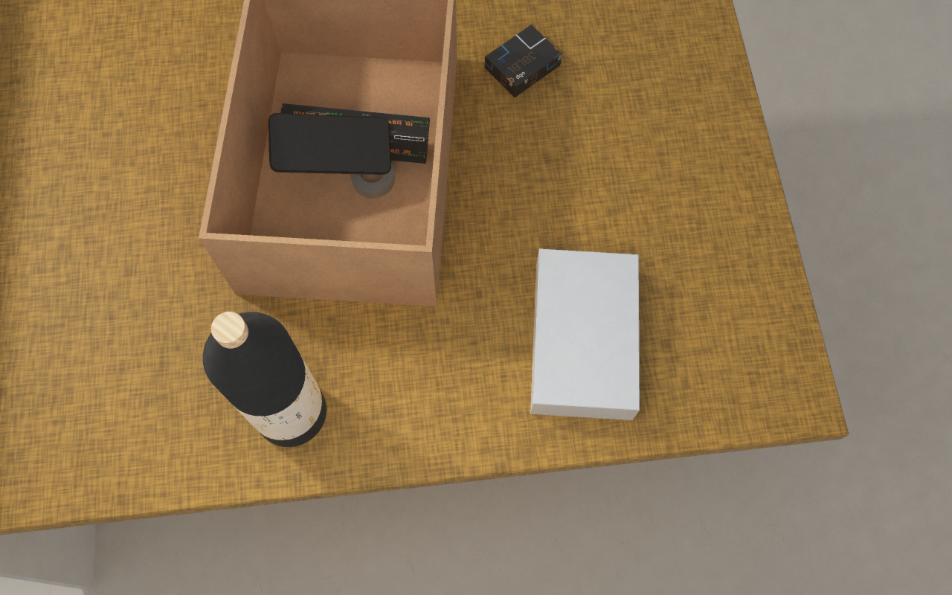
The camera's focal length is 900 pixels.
Is the bottle at (x=264, y=377) farther from the camera than the box at (x=523, y=60)? Answer yes or no.
No
please estimate depth for the phone at (x=329, y=144)
[centimetres]
113.8 centimetres
Which sits closer to the camera, the spot at pixel (x=655, y=464) or the spot at pixel (x=431, y=305), in this frame?
The spot at pixel (x=431, y=305)
For this photo, is the spot at pixel (x=365, y=269) or the spot at pixel (x=333, y=181) closer to the camera?
The spot at pixel (x=365, y=269)
